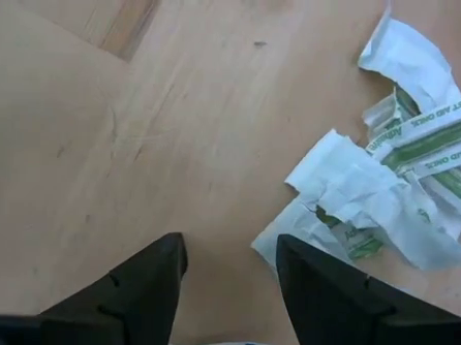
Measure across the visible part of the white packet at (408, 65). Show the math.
Real size ≈ 3.4 cm
Endpoints: (373, 34), (448, 102)
Apparent size = √((448 - 373)² + (102 - 34)²) = 101 px
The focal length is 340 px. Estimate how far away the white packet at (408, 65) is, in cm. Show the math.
Distance from the camera = focal length × real size / apparent size = 340 × 3.4 / 101 = 11.4 cm
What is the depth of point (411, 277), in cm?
12.1
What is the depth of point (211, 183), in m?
0.11
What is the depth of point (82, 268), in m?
0.10
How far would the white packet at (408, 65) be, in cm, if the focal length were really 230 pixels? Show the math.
Distance from the camera = focal length × real size / apparent size = 230 × 3.4 / 101 = 7.7 cm
